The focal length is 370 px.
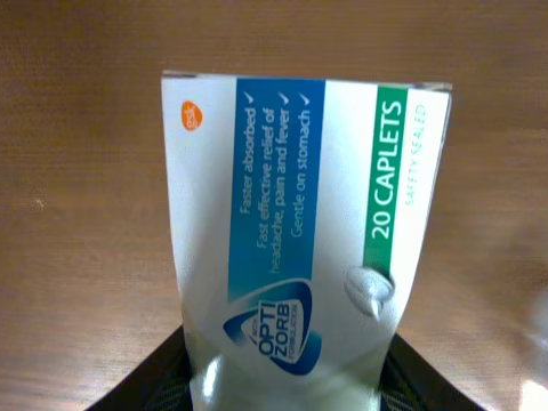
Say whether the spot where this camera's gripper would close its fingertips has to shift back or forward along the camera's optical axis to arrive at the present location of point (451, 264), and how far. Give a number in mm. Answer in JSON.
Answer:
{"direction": "forward", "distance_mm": 119}

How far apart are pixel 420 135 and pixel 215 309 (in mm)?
49

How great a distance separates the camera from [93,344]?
23.9 centimetres

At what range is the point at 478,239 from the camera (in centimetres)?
21.1

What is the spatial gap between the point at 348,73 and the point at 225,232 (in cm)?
16.3

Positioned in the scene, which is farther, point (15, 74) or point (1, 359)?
point (1, 359)

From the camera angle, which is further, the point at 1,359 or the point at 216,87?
the point at 1,359

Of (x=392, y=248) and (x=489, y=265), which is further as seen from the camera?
(x=489, y=265)

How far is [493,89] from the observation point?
0.648ft

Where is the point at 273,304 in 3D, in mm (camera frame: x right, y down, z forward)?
(0, 18, 68)

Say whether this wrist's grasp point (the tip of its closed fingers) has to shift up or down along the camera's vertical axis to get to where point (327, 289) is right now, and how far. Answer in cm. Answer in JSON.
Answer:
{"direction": "up", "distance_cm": 1.9}

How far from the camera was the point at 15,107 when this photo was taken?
21.8 cm

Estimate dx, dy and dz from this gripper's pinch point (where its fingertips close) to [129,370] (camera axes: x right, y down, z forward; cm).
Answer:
(-9.5, 7.2, 14.5)

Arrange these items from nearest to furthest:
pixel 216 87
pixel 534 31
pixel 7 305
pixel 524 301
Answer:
pixel 216 87
pixel 534 31
pixel 524 301
pixel 7 305

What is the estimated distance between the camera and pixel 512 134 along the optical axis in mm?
200

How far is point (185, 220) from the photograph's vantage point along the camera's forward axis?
69 mm

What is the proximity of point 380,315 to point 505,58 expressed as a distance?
191 millimetres

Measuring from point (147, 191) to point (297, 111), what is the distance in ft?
0.575

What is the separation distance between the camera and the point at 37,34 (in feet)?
0.691

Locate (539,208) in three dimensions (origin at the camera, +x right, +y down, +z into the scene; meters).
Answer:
(0.152, 0.002, 0.206)

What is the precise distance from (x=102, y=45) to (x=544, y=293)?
29.4cm

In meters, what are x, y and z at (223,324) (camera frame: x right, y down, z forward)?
(-0.009, 0.022, 0.070)

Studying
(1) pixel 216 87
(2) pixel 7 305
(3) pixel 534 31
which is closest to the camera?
(1) pixel 216 87

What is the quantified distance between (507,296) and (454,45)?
148 mm

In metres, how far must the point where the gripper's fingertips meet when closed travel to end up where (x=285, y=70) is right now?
0.154

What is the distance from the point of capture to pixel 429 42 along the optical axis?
0.196m

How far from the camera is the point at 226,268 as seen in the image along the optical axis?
68 mm
